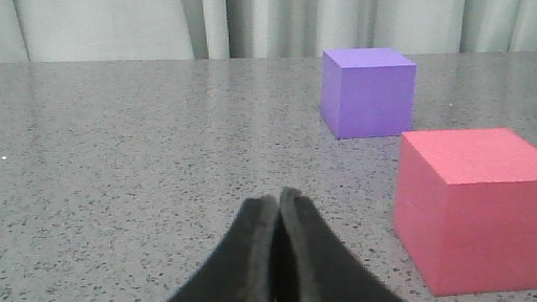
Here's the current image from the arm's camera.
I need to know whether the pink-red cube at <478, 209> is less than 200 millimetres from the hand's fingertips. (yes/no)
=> yes
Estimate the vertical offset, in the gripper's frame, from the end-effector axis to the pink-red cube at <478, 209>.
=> 49 millimetres down
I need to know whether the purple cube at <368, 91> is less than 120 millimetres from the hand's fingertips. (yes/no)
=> no
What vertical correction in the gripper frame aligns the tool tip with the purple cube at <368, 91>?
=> 54 millimetres down
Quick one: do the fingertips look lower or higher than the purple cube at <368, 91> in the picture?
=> lower
